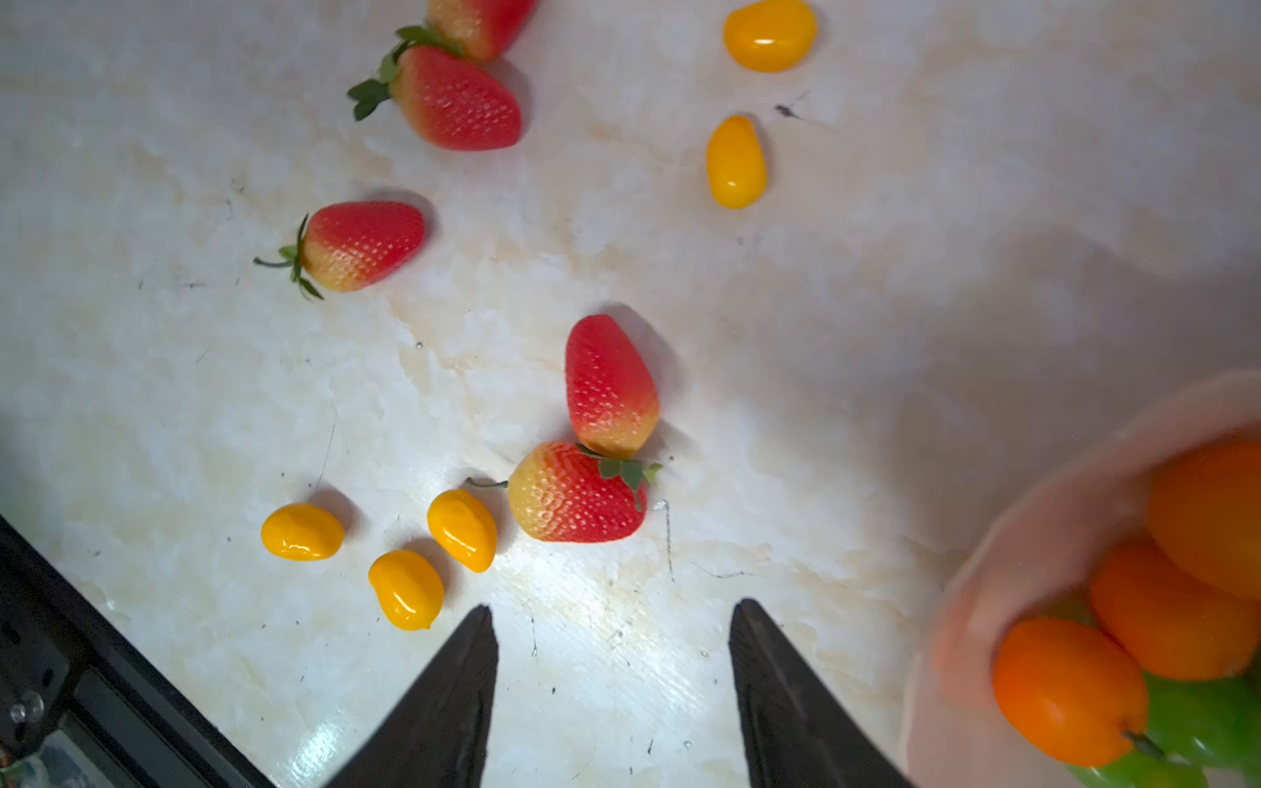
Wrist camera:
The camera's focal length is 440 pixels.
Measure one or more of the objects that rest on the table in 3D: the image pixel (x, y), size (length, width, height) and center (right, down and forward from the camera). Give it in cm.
red strawberry: [613, 401], [5.8, 3.7, 3.0], [-0.8, -0.4, 19.8] cm
red strawberry: [560, 492], [5.9, 3.7, 3.1], [-2.1, 4.0, 19.9] cm
red strawberry: [450, 103], [6.7, 4.5, 3.7], [-8.6, -12.4, 20.5] cm
yellow cherry tomato: [461, 524], [3.7, 2.3, 2.0], [-7.6, 5.8, 21.1] cm
red strawberry: [348, 247], [7.1, 3.7, 3.1], [-13.4, -6.4, 21.3] cm
yellow cherry tomato: [410, 591], [3.7, 2.3, 2.1], [-10.5, 8.6, 21.4] cm
yellow cherry tomato: [295, 532], [3.5, 2.1, 2.4], [-16.0, 6.3, 21.9] cm

